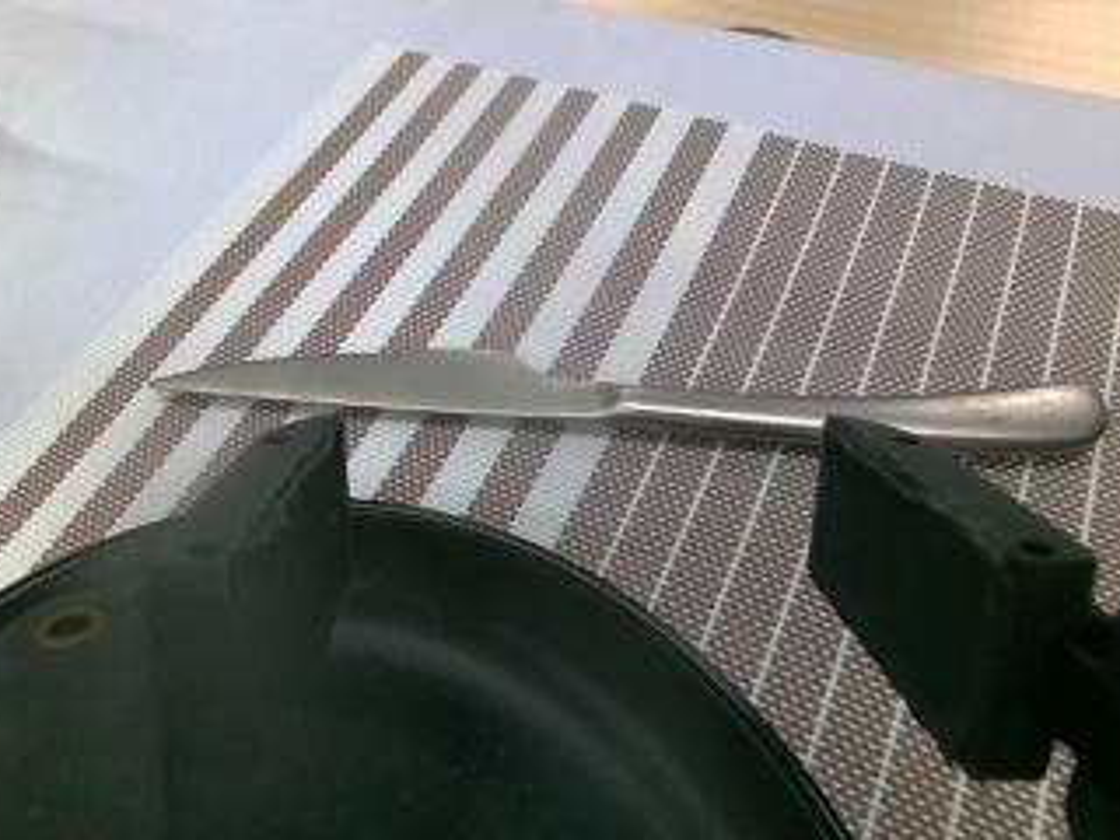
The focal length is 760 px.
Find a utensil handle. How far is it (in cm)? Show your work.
Pixel: (1044, 418)
Endpoints: (614, 420), (1104, 420)
Size in the image = 1104 − 614 = 490 px
Actual size ≈ 10.8 cm
Distance from the camera = focal length × actual size / size in the image = 760 × 10.8 / 490 = 16.8 cm
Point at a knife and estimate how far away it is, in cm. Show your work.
Pixel: (474, 383)
Endpoints: (195, 371), (1103, 424)
Size in the image = √((1103 − 195)² + (424 − 371)²) = 910 px
Actual size ≈ 22.2 cm
Distance from the camera = focal length × actual size / size in the image = 760 × 22.2 / 910 = 18.5 cm
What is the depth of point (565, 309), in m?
0.207
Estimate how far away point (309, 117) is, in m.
0.266
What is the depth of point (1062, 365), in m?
0.181
